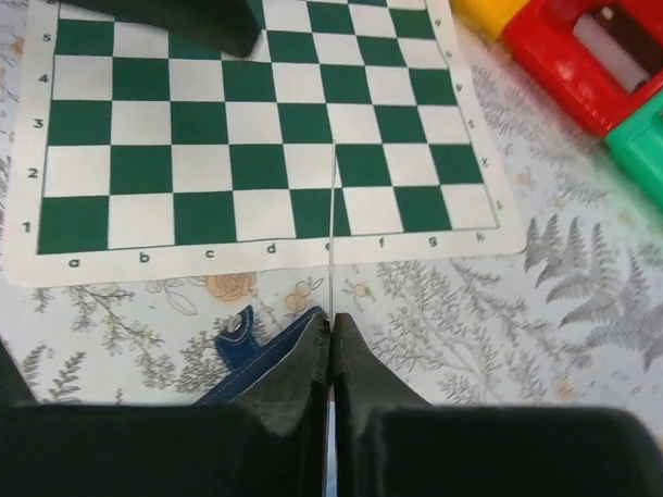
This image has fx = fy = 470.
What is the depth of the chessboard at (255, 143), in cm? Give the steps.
Actual size: about 33.2 cm
Edges: (14, 143), (492, 143)
Apparent size = 492 - 14 = 478 px
Distance from the camera = focal length * actual size / apparent size = 470 * 33.2 / 478 = 32.6 cm
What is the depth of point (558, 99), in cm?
39.8
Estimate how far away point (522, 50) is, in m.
0.385
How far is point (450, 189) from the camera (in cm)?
34.2
